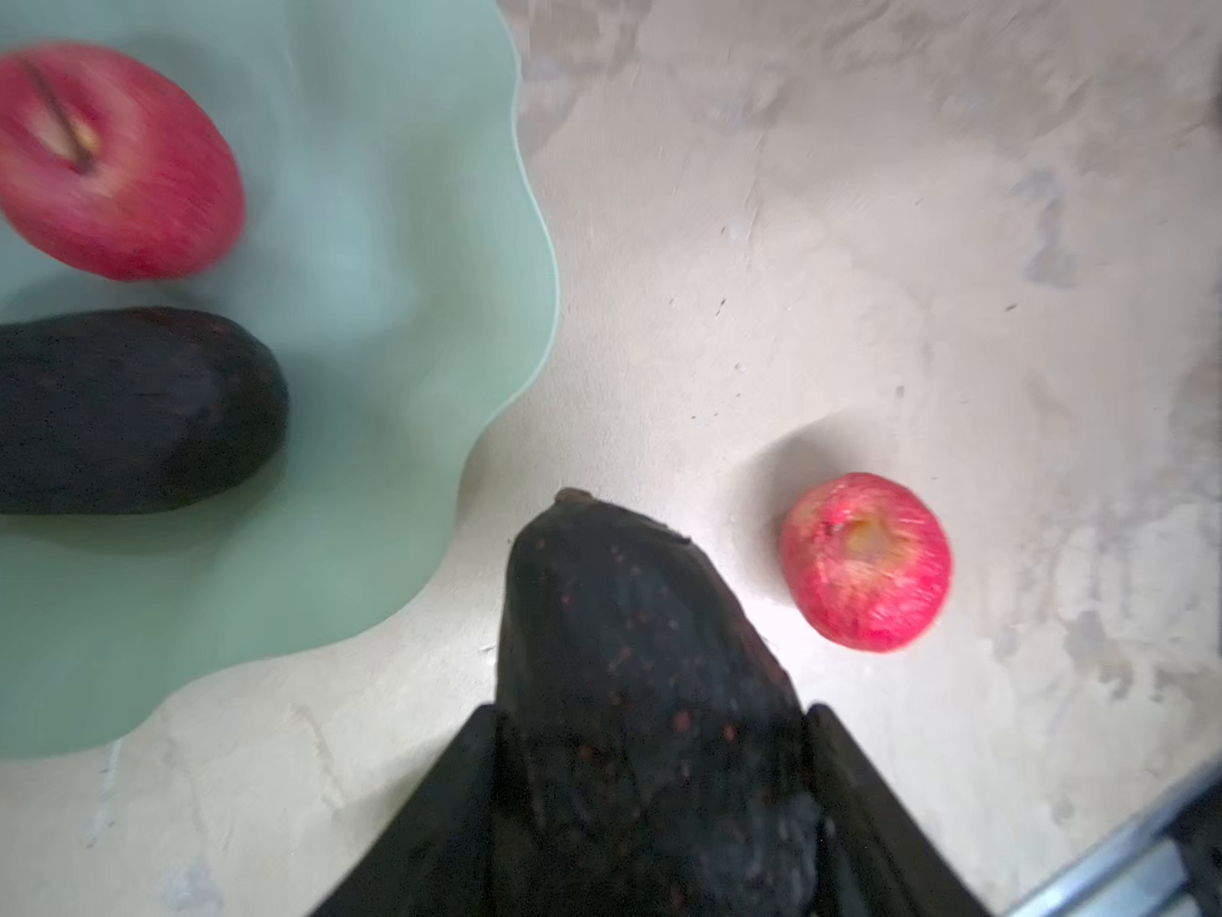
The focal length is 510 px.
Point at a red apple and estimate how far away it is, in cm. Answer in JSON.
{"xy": [101, 157], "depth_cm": 12.8}
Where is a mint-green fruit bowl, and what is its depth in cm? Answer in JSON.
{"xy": [391, 272], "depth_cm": 18.1}
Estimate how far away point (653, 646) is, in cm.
7.6
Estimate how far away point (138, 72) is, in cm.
13.2
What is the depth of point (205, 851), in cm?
17.3
